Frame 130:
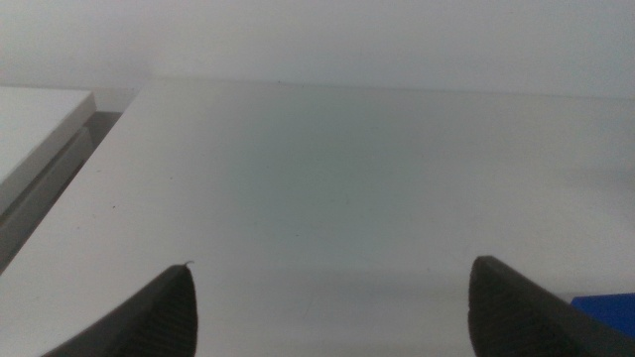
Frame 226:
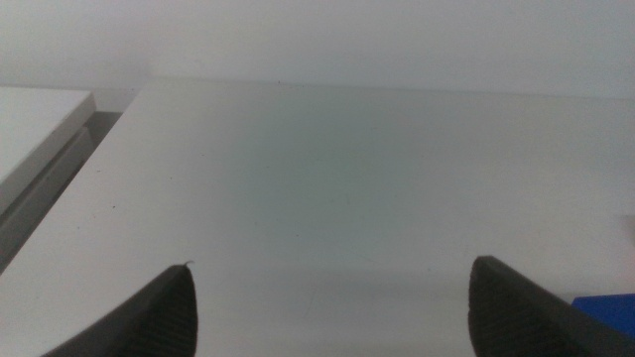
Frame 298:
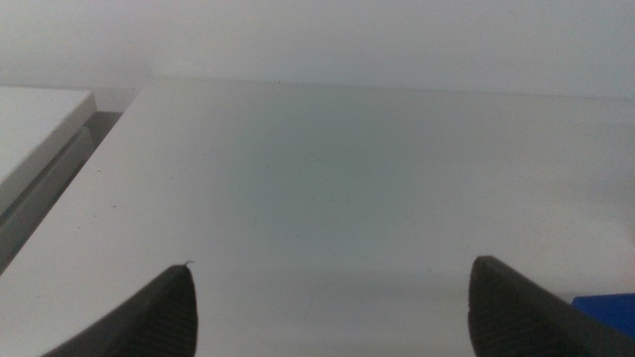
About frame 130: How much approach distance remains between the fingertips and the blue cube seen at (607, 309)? 4.4 inches
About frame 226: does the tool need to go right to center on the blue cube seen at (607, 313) Yes
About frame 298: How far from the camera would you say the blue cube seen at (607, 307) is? 10.2 inches
